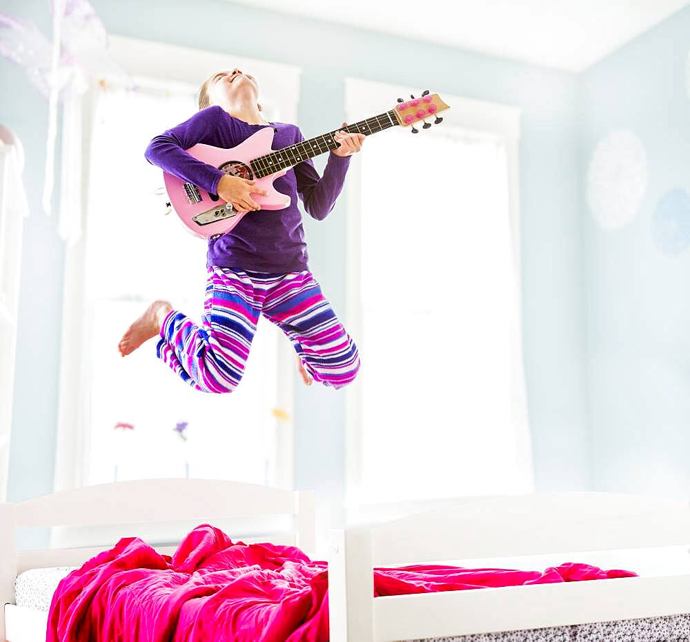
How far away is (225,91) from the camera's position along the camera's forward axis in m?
2.08

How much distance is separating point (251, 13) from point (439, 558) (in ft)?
9.31

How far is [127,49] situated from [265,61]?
581mm

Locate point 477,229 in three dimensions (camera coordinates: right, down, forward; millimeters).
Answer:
(625, -429, 3729)

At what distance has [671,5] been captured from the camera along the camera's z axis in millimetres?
3461

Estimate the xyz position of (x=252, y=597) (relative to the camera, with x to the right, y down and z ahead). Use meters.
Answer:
(-0.17, 0.51, 1.46)

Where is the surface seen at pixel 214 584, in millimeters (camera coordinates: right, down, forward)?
(-270, 545, 1639)

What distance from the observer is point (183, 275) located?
3178 mm

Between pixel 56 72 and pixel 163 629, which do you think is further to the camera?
pixel 56 72

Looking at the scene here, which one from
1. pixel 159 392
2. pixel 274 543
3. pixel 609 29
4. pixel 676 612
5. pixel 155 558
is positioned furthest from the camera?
pixel 609 29

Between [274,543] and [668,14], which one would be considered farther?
[668,14]

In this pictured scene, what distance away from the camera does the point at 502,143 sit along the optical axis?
382 centimetres

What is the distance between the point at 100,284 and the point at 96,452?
64 cm

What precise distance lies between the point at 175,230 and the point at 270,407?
814mm

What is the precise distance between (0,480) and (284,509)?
2.91ft

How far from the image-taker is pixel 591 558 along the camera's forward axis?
135 inches

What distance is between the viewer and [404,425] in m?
3.45

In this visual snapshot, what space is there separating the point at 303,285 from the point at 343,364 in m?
0.23

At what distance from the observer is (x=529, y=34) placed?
3.68m

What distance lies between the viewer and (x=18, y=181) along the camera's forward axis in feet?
8.56

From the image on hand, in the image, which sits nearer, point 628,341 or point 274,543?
point 274,543

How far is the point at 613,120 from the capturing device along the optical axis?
3.83m

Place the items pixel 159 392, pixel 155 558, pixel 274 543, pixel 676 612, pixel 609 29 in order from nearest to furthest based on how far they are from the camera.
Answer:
pixel 676 612
pixel 155 558
pixel 274 543
pixel 159 392
pixel 609 29
